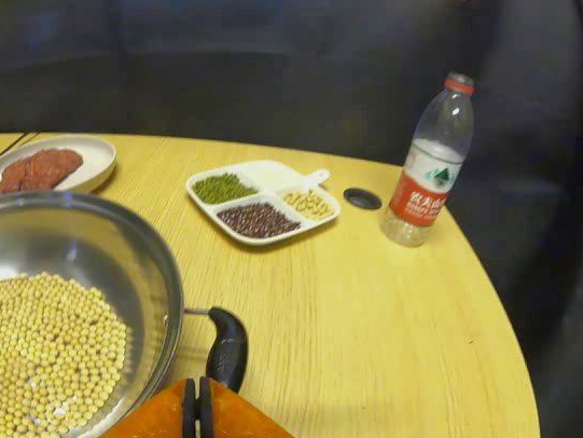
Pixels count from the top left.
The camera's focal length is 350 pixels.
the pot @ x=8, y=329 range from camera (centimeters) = 19
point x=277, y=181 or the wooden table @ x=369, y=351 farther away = point x=277, y=181
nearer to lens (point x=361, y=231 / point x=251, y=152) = point x=361, y=231
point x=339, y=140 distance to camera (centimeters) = 63
